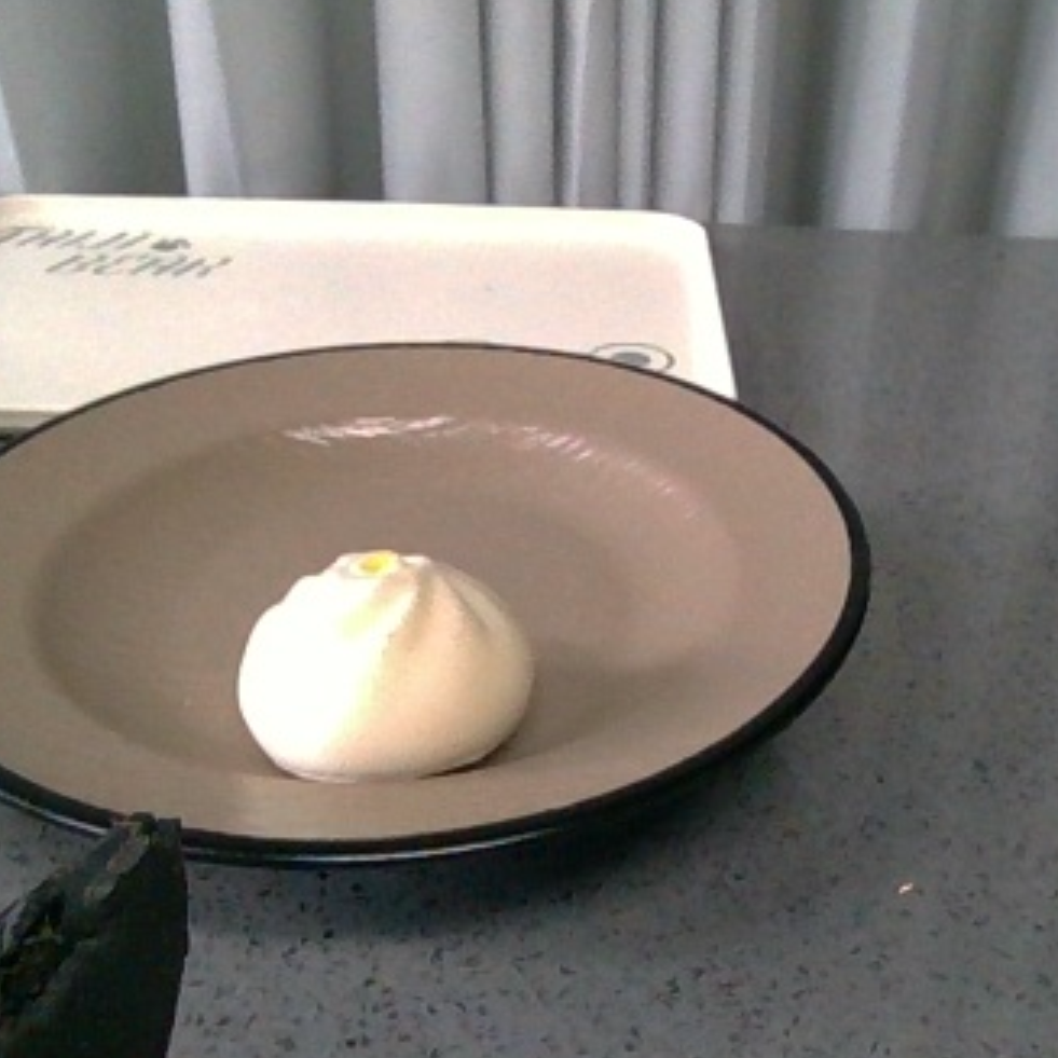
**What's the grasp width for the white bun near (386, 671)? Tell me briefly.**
Something like 56 mm.

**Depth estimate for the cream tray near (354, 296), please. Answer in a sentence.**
It's roughly 602 mm from the lens.

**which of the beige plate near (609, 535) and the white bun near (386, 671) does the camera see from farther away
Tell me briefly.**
Looks like the beige plate.

